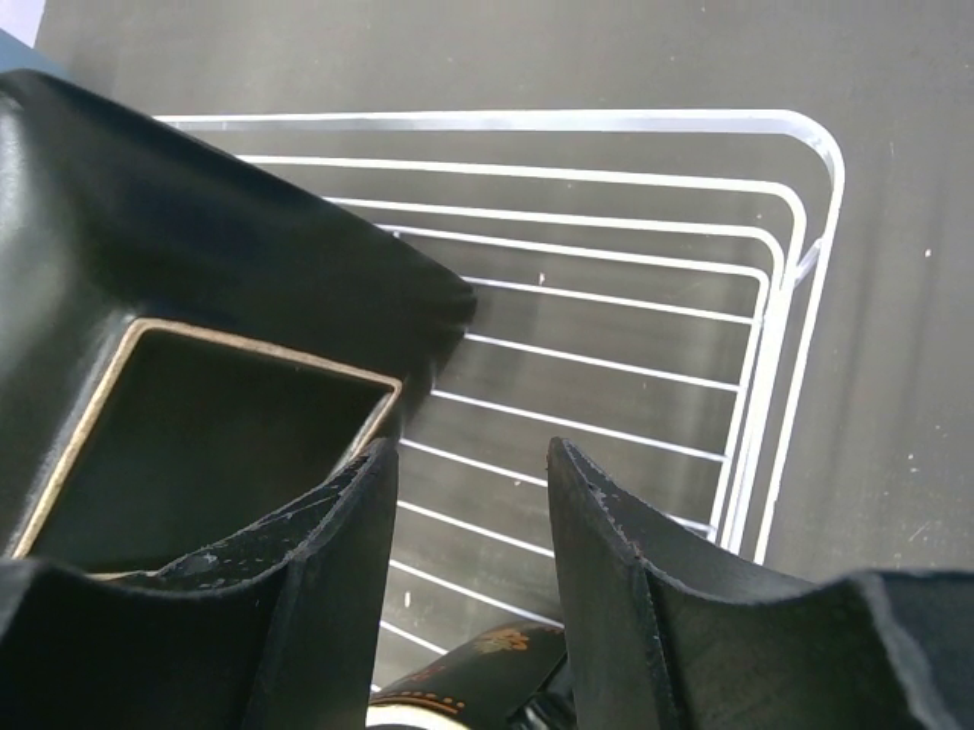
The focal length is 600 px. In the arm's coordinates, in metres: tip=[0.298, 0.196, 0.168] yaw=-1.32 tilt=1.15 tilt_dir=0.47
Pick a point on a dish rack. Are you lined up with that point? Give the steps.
Dish rack: pixel (644, 326)
Going straight down, the gripper lands at: (615, 478)
Offset right in the picture: about 0.018 m
Offset up in the picture: about 0.072 m
Picture right, in the arm's axes = (cos(yaw), sin(yaw)) = (cos(-1.32), sin(-1.32)) = (0.248, -0.969)
Picture up, in the arm's axes = (-sin(yaw), cos(yaw)) = (0.969, 0.248)
Move = offset right * picture right + offset up * picture up = 0.018 * (0.248, -0.969) + 0.072 * (0.969, 0.248) = (0.074, 0.000) m
Goal = tip + move = (0.298, 0.196) + (0.074, 0.000) = (0.372, 0.196) m
Distance to move = sqrt(0.074^2 + 0.000^2) = 0.074 m
Lined up (within 0.02 m)? 0.074 >= 0.02, so no
